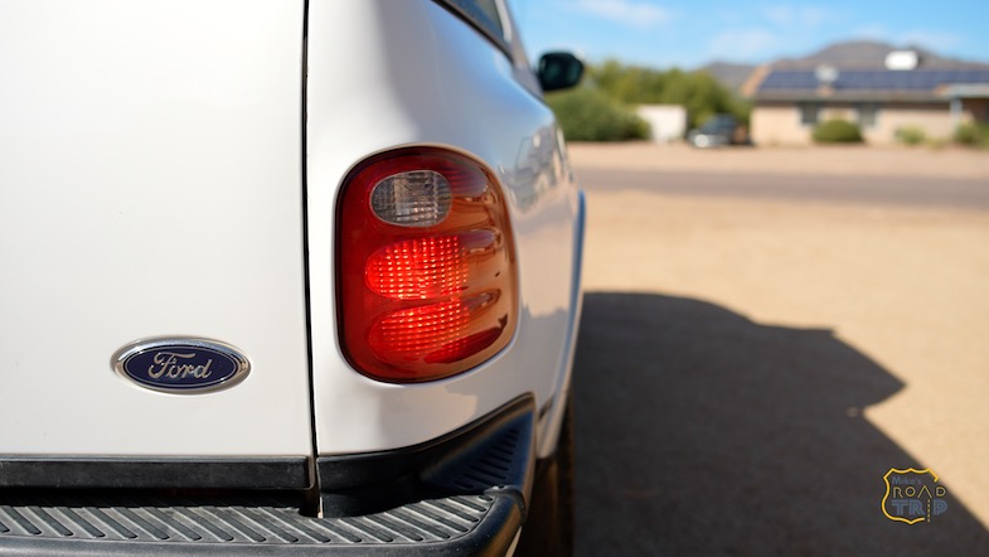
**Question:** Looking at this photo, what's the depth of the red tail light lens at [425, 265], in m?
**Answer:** 1.70 m

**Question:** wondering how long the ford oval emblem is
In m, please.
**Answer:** 0.18 m

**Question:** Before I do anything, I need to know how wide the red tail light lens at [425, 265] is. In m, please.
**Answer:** 0.23 m

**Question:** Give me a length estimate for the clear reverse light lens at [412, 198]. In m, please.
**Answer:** 0.11 m

